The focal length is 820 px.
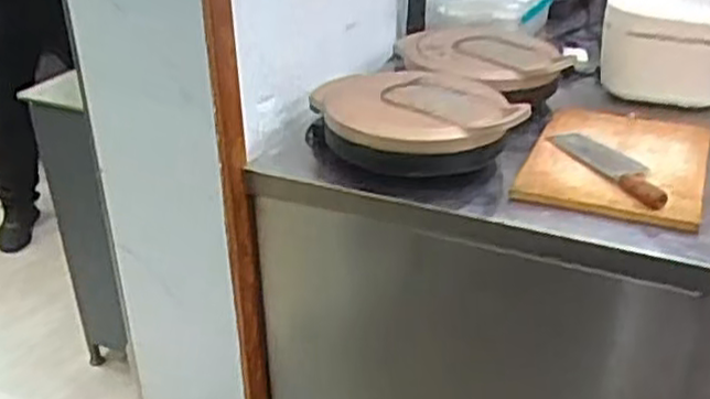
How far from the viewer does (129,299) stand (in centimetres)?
177.9

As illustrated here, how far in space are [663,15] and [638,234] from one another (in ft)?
2.669

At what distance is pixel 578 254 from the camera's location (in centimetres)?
123.6

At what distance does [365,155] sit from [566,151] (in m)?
0.386

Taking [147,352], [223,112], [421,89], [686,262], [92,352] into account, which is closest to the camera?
[686,262]

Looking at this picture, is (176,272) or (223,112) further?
(176,272)

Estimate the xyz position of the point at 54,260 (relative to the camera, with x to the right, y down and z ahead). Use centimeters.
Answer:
(-93.2, 19.2, 260.4)

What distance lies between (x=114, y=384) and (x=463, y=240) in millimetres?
1230

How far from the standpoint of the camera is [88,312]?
7.001 feet

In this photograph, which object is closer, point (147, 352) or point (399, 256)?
point (399, 256)

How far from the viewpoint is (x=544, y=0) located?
2469 mm

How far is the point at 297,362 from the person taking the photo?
156.6cm

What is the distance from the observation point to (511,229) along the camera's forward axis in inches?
50.97

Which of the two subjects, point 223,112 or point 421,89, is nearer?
point 223,112

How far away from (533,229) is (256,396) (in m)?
0.744

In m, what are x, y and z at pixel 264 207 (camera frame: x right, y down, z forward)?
(-0.161, 0.015, 1.468)

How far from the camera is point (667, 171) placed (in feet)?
4.656

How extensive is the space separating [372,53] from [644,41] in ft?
3.464

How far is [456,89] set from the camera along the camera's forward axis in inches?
60.88

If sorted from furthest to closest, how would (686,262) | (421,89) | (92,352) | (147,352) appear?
(92,352) > (147,352) > (421,89) > (686,262)

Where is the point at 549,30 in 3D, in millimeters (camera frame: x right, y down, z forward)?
(541, -470, 2256)

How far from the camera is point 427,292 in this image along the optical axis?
140.4cm

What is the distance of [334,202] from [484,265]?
28.5 centimetres
